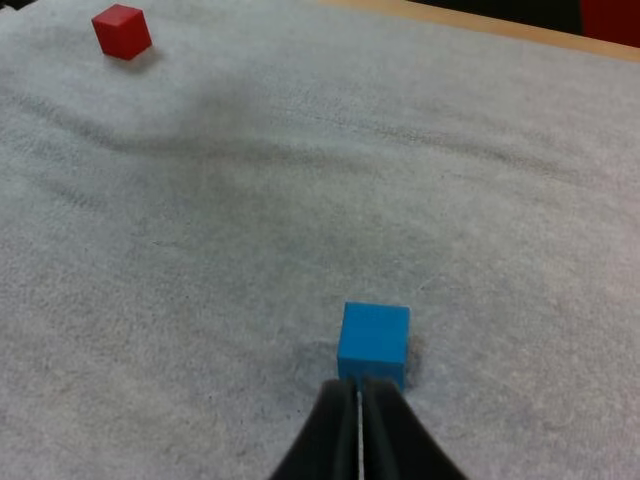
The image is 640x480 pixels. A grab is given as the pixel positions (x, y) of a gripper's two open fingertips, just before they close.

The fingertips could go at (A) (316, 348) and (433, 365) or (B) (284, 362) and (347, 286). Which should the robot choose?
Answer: A

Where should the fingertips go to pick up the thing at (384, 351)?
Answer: [[324, 347], [424, 357]]

